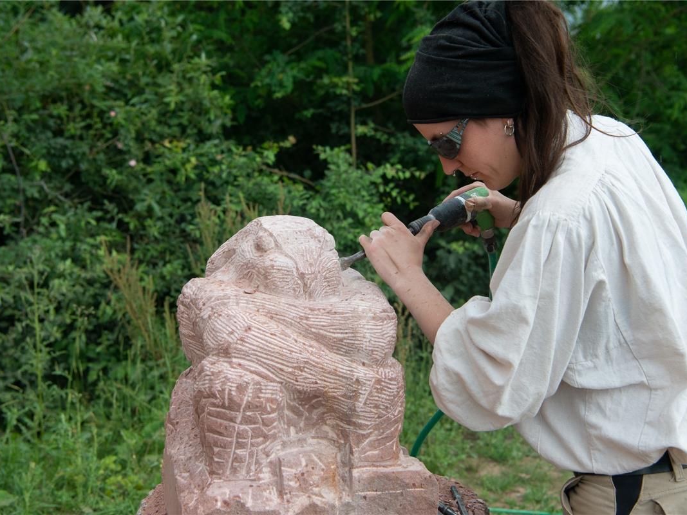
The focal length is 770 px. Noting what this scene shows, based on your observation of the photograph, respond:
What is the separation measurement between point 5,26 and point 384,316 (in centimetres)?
417

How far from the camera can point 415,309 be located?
2.19m

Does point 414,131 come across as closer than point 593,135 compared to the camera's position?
No

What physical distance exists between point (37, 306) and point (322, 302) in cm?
262

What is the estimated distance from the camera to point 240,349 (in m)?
2.31

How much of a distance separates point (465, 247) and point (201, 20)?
2.62 meters

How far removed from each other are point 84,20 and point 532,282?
15.7 ft

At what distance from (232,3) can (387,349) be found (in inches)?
164

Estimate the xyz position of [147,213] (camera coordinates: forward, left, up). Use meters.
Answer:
(5.33, 1.35, 0.31)

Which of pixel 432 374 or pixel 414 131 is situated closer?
pixel 432 374

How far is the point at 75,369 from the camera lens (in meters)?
5.07

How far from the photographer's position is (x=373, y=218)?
4997 mm

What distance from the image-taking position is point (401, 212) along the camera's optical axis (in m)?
6.02

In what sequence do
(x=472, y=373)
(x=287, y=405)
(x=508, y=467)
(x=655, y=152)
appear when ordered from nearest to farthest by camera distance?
1. (x=472, y=373)
2. (x=287, y=405)
3. (x=508, y=467)
4. (x=655, y=152)

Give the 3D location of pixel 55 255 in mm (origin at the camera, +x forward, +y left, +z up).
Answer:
(4911, 1843, 14)

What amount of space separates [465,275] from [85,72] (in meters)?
3.00

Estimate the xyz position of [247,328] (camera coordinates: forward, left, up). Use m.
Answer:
(2.33, 0.29, -0.21)

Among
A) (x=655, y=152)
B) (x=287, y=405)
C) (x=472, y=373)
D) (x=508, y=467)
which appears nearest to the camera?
(x=472, y=373)

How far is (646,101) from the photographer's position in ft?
18.9

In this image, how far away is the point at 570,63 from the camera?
6.76 ft

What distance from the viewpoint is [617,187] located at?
6.24 feet

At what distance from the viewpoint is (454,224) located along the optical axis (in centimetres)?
273

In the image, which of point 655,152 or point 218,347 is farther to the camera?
point 655,152
